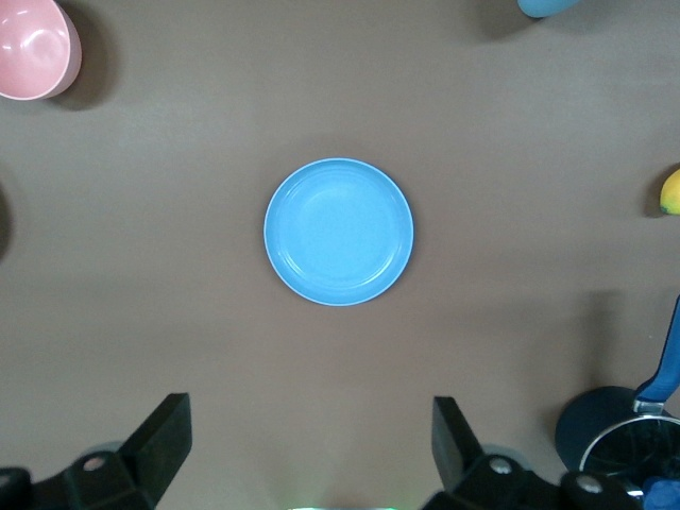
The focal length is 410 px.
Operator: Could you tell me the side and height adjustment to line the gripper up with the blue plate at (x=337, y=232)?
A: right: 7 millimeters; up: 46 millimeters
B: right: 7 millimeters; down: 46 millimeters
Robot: A: right: 7 millimeters; up: 46 millimeters
